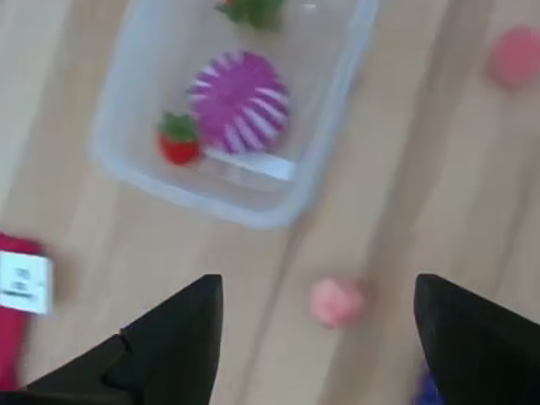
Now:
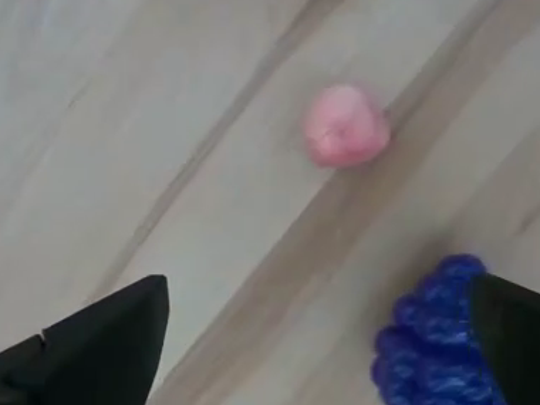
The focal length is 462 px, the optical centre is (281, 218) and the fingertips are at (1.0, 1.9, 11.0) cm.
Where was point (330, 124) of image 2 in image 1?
[323, 304]
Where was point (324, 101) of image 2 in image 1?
[315, 293]
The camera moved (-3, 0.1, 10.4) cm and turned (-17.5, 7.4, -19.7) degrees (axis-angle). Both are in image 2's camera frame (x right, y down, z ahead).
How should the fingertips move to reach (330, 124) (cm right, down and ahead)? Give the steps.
Same point in image 1: (323, 304)
Lens distortion: small
Corrected for the turn = (323, 304) rotated by (17.5, -7.4, 19.7) degrees = (257, 163)
Parallax in x = 257 - 330 = -73 px
Pixels from centre = 257 - 281 = -24 px
Depth = (focal length × move right - pixels from centre × move ahead) / parallax = (462 × (-3) - (-24) × 10.4) / (-73) = (-1386 - (-249.6)) / (-73) = -1136.4 / (-73) = 15.6 cm
Right of the camera = (x - centre x) × depth / focal length = (330 - 281) × 15.6 / 462 = 1.7 cm
Down from the camera = (y - centre y) × depth / focal length = (124 - 218) × 15.6 / 462 = -3.2 cm
From the fingertips = (right, down, depth) - fingertips = (1.7, -3.2, 15.6) - (1.0, 1.9, 11.0) = (0.7, -5.1, 4.6) cm
If I closed now, would that point be between the fingertips? no
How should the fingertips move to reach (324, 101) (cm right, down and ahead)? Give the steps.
Same point in image 1: (315, 293)
Lens distortion: small
Corrected for the turn = (315, 293) rotated by (17.5, -7.4, 19.7) degrees = (253, 150)
Parallax in x = 253 - 324 = -71 px
Pixels from centre = 253 - 281 = -28 px
Depth = (focal length × move right - pixels from centre × move ahead) / parallax = (462 × (-3) - (-28) × 10.4) / (-71) = (-1386 - (-291.2)) / (-71) = -1094.8 / (-71) = 15.4 cm
Right of the camera = (x - centre x) × depth / focal length = (324 - 281) × 15.4 / 462 = 1.4 cm
Down from the camera = (y - centre y) × depth / focal length = (101 - 218) × 15.4 / 462 = -3.9 cm
From the fingertips = (right, down, depth) - fingertips = (1.4, -3.9, 15.4) - (1.0, 1.9, 11.0) = (0.4, -5.8, 4.4) cm
If I closed now, would that point be between the fingertips? no
